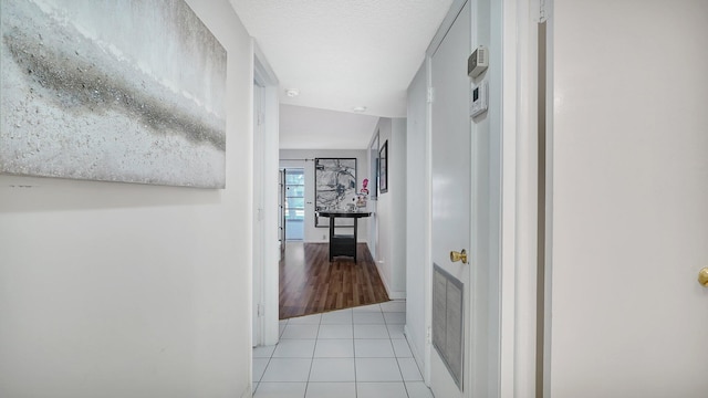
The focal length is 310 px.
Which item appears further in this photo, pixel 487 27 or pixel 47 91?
pixel 487 27

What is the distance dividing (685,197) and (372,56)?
1675mm

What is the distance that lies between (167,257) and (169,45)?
63 cm

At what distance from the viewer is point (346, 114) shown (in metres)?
4.36

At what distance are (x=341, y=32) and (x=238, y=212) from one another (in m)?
1.12

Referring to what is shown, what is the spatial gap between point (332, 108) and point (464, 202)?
7.26 ft

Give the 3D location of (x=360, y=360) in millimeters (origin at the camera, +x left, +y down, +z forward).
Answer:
(-43, 1142, 2174)

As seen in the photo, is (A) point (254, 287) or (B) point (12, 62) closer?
(B) point (12, 62)

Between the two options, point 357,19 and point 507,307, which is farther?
point 357,19

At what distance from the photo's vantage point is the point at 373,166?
5.92 m

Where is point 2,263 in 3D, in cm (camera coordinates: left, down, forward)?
(59, 11, 52)

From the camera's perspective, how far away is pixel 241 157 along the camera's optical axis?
5.27ft

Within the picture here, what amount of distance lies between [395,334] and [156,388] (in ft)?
6.69

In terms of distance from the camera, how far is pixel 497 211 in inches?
40.2

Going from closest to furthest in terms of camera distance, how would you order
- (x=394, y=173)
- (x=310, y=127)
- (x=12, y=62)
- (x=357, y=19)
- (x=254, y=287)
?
(x=12, y=62) → (x=357, y=19) → (x=254, y=287) → (x=394, y=173) → (x=310, y=127)

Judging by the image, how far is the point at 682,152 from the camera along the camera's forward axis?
925 mm

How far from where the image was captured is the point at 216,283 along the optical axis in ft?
4.31

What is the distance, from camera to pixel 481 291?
120 centimetres

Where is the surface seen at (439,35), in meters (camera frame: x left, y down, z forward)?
(-0.46, -0.88, 1.67)

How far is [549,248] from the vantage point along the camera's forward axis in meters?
0.93

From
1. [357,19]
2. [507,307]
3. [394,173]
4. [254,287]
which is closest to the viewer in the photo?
[507,307]

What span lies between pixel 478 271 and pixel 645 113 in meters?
0.72

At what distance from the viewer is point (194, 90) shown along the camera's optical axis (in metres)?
1.04
